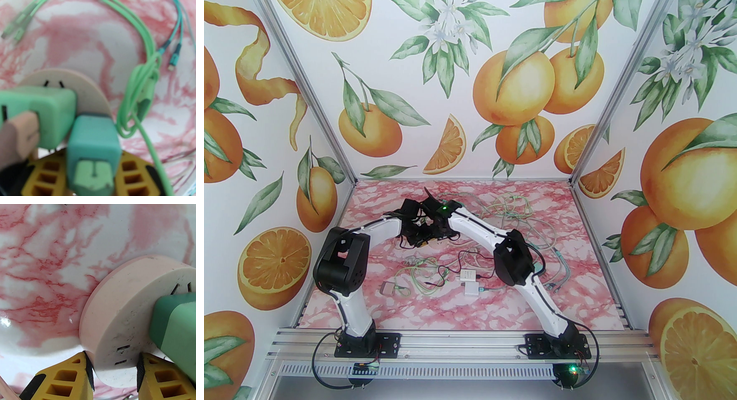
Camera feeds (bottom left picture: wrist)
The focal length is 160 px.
To aim the arm at the round pink socket at column 119, row 311, jog it 0.3 inches to the right and 1.6 inches up.
